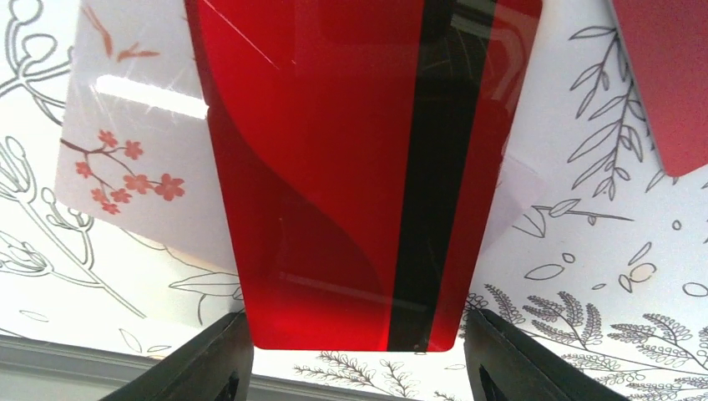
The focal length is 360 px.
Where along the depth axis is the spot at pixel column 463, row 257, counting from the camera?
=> Looks like 3.2 inches.
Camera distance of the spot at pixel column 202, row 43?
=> About 2.2 inches.
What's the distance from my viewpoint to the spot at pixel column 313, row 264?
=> Around 3.2 inches.
